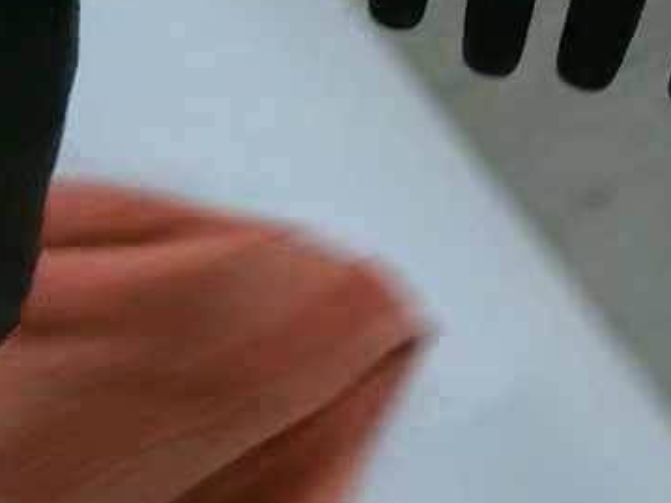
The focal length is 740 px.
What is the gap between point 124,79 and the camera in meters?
0.48

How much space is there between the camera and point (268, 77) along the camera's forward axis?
1.913ft

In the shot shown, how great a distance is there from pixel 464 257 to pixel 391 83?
0.21 m

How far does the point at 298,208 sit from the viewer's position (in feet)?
1.66

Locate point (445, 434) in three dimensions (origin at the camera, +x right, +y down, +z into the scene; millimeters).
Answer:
(67, 111, 439)

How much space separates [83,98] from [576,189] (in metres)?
0.45

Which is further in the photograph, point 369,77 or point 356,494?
point 369,77

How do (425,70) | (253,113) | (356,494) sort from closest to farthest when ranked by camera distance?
(356,494) < (253,113) < (425,70)

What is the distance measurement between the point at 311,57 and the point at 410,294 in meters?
0.24

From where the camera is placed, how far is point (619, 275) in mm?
677

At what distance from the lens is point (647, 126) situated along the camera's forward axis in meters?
0.64

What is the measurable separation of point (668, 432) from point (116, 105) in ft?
1.75

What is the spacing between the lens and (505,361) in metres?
0.54

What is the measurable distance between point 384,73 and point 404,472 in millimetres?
438

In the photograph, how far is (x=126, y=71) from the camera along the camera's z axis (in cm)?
48.4

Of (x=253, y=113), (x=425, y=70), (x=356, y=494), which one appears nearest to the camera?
(x=356, y=494)

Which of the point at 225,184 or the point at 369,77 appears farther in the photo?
the point at 369,77

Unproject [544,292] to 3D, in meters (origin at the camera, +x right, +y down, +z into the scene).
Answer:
(0.190, 0.037, 0.658)

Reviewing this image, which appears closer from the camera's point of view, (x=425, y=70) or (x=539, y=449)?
(x=539, y=449)

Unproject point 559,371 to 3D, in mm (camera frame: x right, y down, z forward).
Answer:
(182, 97, 583)

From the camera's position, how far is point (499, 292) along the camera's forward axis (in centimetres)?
60.4

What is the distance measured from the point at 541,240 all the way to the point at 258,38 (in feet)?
1.06

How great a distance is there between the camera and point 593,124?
668mm
